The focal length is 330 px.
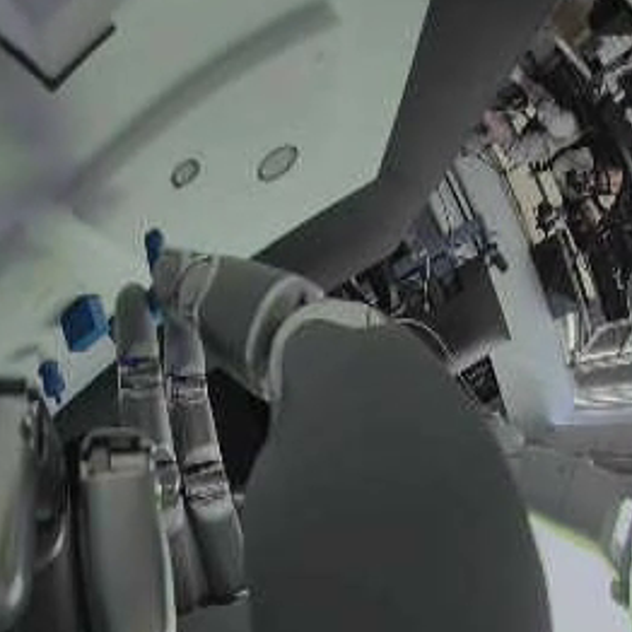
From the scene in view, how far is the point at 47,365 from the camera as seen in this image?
150mm

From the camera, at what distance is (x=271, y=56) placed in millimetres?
102

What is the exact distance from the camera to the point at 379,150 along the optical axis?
0.228 metres

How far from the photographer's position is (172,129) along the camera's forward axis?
3.99 inches

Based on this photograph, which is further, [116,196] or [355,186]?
[355,186]

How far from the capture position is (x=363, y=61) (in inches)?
5.39

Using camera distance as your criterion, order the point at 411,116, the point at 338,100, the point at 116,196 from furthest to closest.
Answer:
the point at 411,116 > the point at 338,100 > the point at 116,196

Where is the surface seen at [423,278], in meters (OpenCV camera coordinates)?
(0.509, -0.154, 1.539)

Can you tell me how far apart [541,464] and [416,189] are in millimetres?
346

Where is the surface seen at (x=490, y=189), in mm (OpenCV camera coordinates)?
(1571, -961, 2739)

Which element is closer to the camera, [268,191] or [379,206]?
[268,191]

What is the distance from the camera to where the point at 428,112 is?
0.216 meters

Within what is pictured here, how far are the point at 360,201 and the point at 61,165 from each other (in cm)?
25.4

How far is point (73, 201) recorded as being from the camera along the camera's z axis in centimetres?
9.9

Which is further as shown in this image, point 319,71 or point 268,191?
point 268,191

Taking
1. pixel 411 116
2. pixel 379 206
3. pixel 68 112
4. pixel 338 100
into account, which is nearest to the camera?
pixel 68 112

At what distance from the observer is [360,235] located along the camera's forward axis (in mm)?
412

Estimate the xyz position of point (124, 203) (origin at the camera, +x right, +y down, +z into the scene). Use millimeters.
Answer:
(-74, -40, 115)

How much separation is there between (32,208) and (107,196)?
1.12 inches

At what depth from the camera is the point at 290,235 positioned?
0.275 meters

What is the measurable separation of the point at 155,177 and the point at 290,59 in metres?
0.061

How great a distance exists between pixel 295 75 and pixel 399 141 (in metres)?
0.138

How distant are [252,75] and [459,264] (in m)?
1.622
